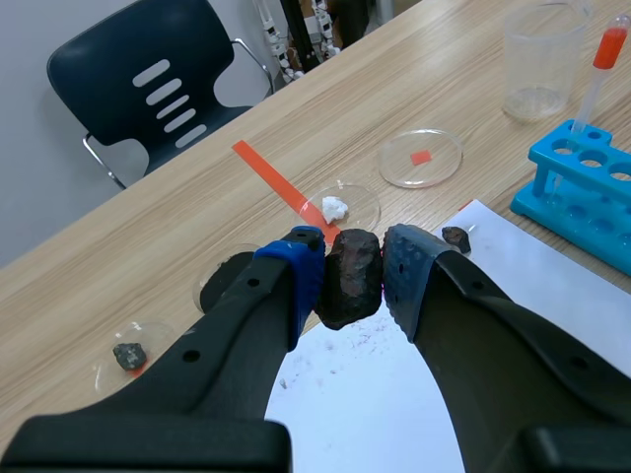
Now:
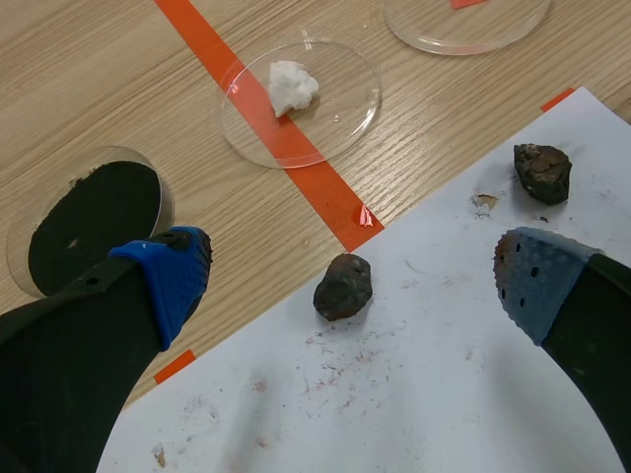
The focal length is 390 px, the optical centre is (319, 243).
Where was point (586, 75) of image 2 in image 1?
[479, 193]
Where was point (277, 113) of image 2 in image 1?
[327, 222]
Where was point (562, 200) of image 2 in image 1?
[467, 251]
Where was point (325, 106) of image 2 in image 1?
[352, 217]
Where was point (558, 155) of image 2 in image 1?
[459, 230]
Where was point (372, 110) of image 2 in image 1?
[375, 217]
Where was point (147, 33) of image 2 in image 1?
[251, 185]
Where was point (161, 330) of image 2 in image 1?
on the gripper
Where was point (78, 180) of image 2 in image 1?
[222, 263]
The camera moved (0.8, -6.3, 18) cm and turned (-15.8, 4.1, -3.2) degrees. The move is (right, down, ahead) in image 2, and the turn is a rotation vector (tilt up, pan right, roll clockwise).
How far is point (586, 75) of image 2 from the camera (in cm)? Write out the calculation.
In image 1: (479, 193)
Lens distortion: small
With the camera's turn undone = (479, 193) rotated by (15.8, -4.1, 3.2) degrees = (463, 89)
Disparity in x = 463 − 586 = -123 px
Pixels from centre = 463 − 319 = 144 px
Depth = (focal length × move right − pixels from centre × move ahead) / disparity = (390 × 0.8 − 144 × 18) / (-123) = (312 − 2592) / (-123) = -2280 / (-123) = 18.5 cm
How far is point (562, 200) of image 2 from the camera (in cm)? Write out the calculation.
In image 1: (467, 251)
Lens distortion: small
With the camera's turn undone = (467, 251) rotated by (15.8, -4.1, 3.2) degrees = (442, 150)
Disparity in x = 442 − 562 = -120 px
Pixels from centre = 442 − 319 = 123 px
Depth = (focal length × move right − pixels from centre × move ahead) / disparity = (390 × 0.8 − 123 × 18) / (-120) = (312 − 2214) / (-120) = -1902 / (-120) = 15.8 cm
